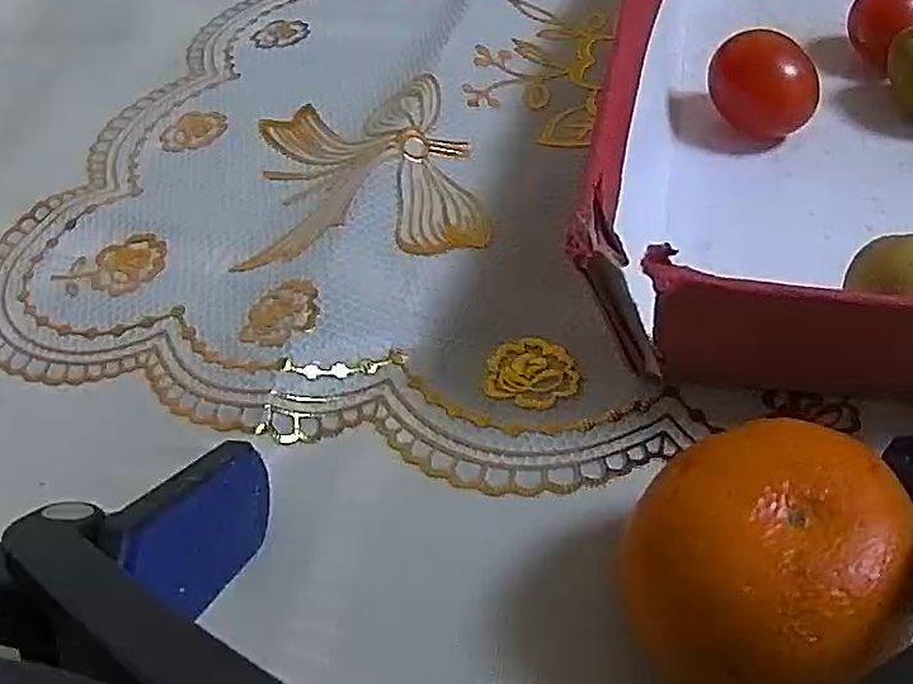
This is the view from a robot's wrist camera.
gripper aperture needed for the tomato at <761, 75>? 2.6 centimetres
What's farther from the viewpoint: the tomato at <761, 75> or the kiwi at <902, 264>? the tomato
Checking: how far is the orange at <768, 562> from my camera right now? 11.1 centimetres
